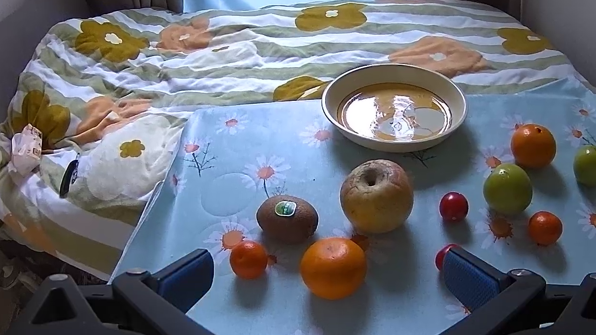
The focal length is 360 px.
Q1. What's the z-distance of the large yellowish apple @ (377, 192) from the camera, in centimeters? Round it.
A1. Roughly 33 centimeters.

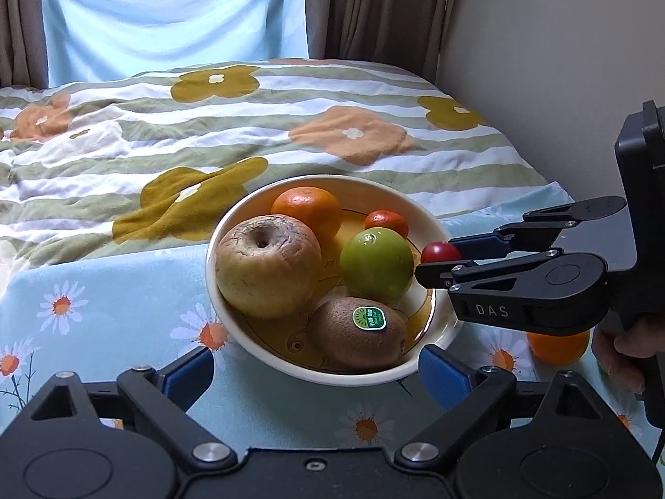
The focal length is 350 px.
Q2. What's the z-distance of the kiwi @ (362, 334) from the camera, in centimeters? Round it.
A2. Roughly 21 centimeters.

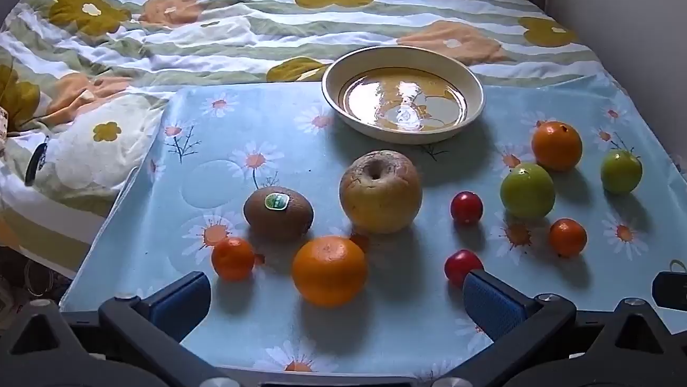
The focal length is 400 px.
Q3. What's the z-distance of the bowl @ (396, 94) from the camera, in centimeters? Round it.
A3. Roughly 50 centimeters.

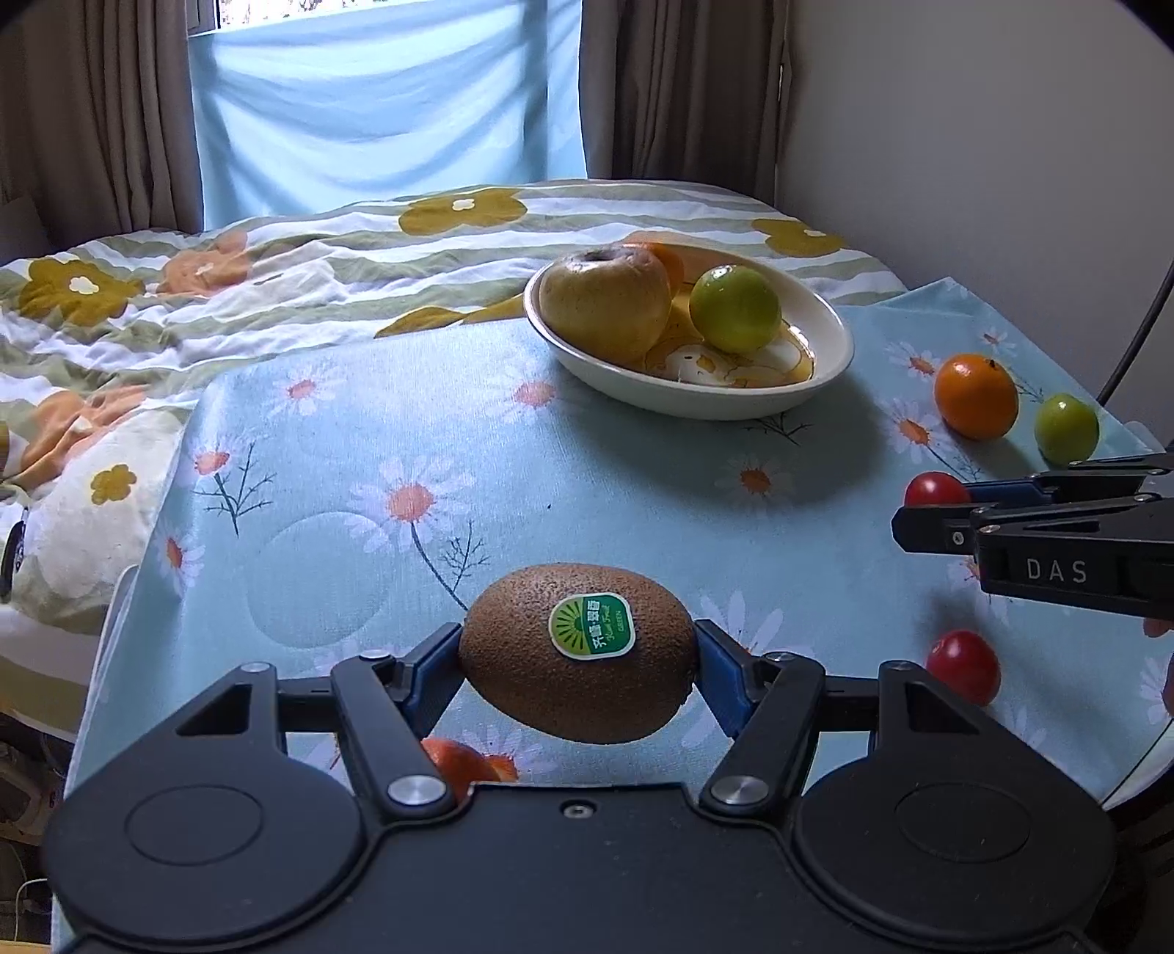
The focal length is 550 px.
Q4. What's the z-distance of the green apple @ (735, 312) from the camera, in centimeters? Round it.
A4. Roughly 29 centimeters.

